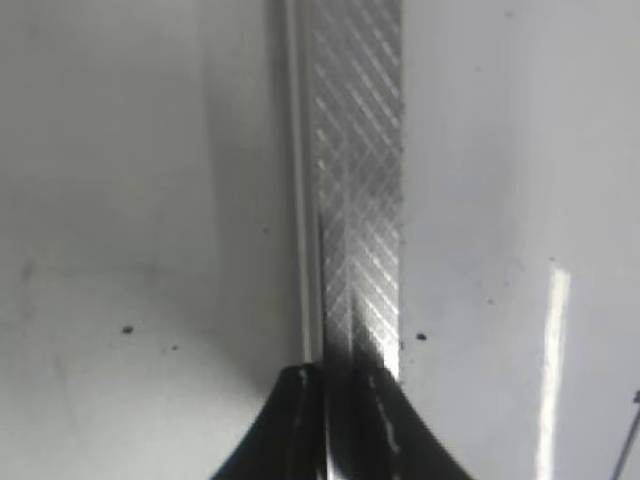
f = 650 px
How far does pixel (58, 212) lie from the point of view of this shot? Answer in metres. Number only.
0.105
distance from camera to pixel (90, 406)? Answer in metres. Number only.
0.117
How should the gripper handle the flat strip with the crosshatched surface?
Close on it gently and keep it steady, since the strip looks thin and flat.
What's the depth of the point at (354, 148) in this frame? Answer in metres. Number only.
0.105
Is pixel (576, 241) more remote from the camera than pixel (36, 33)?
yes
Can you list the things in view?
A patterned grey strip, dark gripper tips, pale grey surfaces with small dark specks, a bright white streak and a thin dark line at the right edge.
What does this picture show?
It is a blurry close-up of dark gripper tips near a shiny, crosshatched grey strip, with pale, speckled surfaces on both sides.
